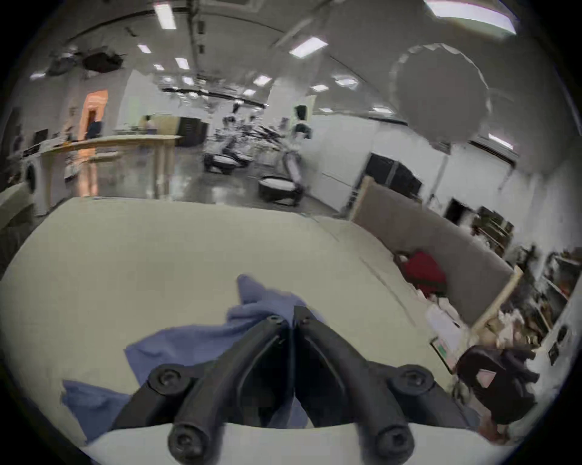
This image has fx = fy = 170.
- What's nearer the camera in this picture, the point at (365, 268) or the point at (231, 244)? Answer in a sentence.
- In the depth comparison of the point at (365, 268) and the point at (231, 244), the closer one is the point at (231, 244).
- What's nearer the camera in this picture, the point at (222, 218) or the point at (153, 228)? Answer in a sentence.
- In the depth comparison of the point at (222, 218) and the point at (153, 228), the closer one is the point at (153, 228).
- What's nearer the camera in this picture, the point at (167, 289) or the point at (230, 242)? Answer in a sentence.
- In the depth comparison of the point at (167, 289) and the point at (230, 242), the closer one is the point at (167, 289).
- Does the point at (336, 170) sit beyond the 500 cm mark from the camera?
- no
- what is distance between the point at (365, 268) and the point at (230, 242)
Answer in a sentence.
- The point at (365, 268) and the point at (230, 242) sit about 59.8 cm from each other.
